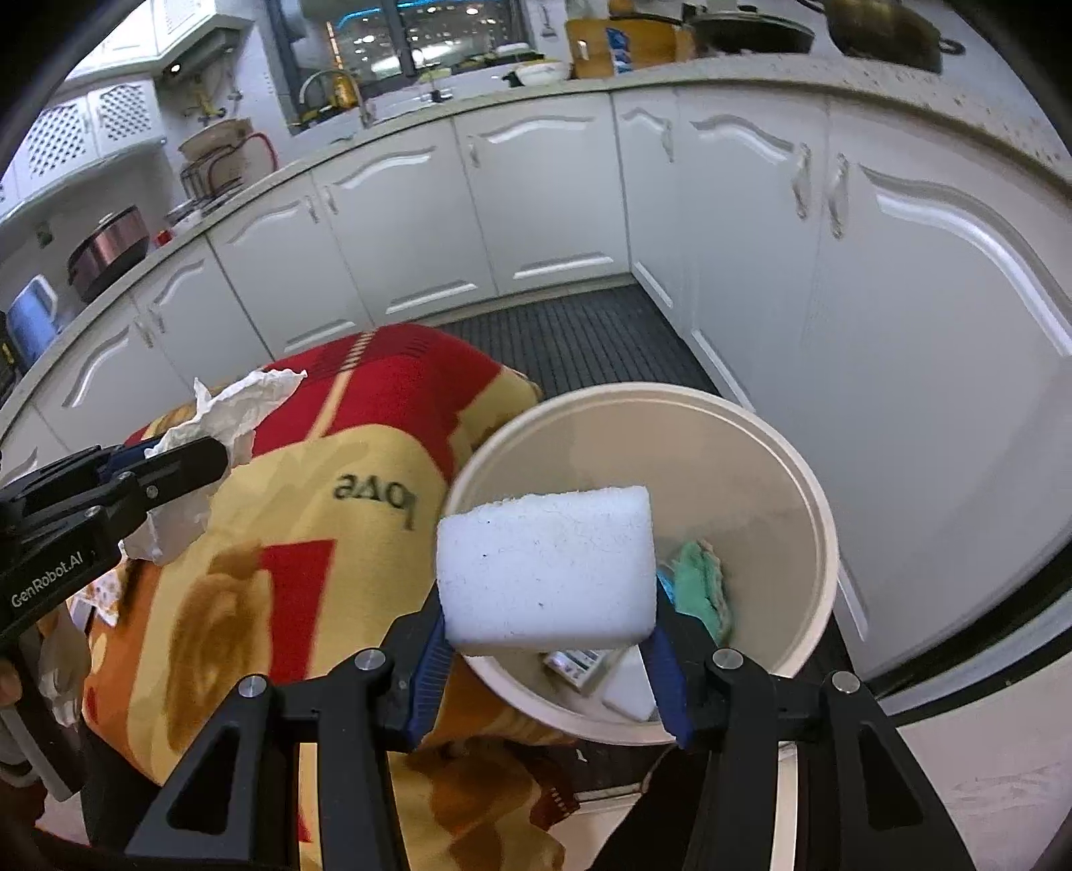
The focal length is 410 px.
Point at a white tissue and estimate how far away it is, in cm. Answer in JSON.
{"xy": [228, 415], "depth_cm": 13.1}
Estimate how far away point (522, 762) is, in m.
0.429
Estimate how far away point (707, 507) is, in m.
0.373
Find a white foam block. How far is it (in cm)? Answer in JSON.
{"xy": [530, 573], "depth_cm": 9.8}
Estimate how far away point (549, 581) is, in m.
0.097
